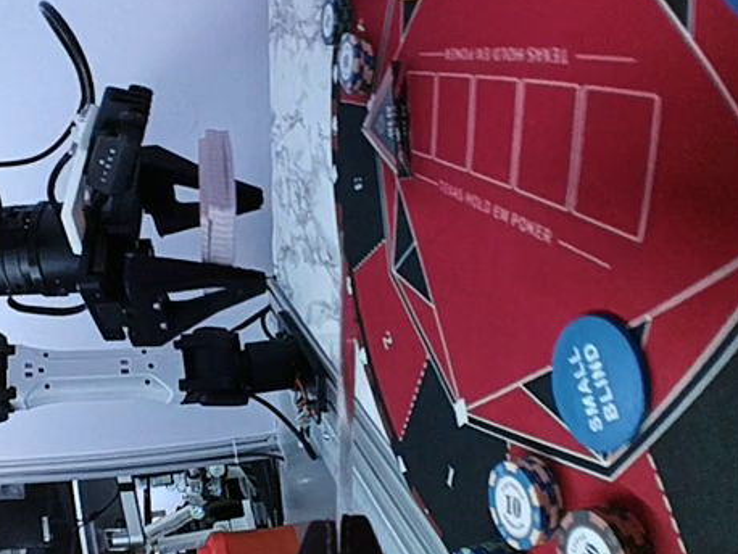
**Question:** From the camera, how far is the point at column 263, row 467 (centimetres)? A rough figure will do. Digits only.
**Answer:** 110

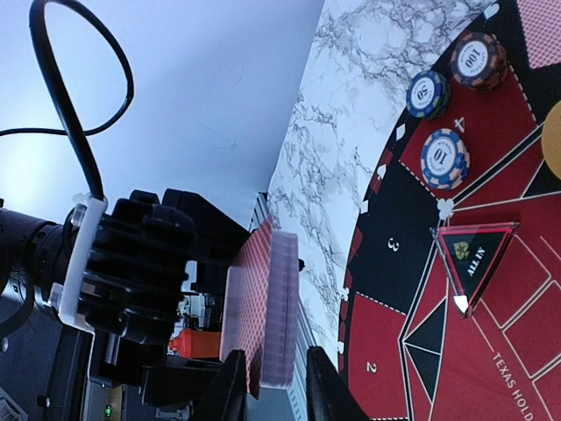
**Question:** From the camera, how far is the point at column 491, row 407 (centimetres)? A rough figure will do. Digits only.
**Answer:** 12

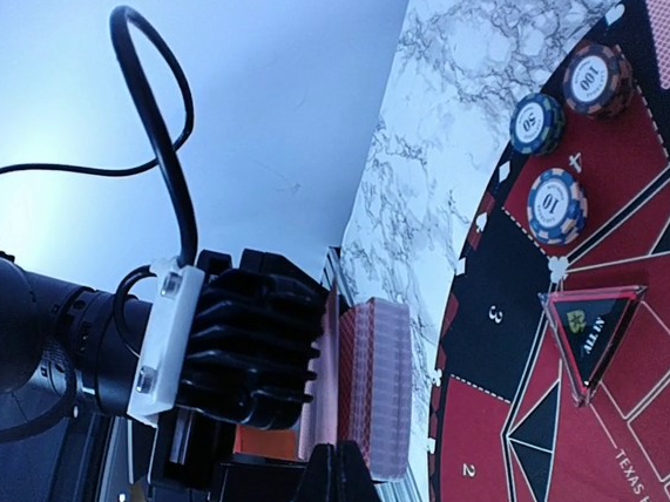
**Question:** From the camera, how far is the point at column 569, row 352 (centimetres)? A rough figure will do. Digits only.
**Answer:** 19

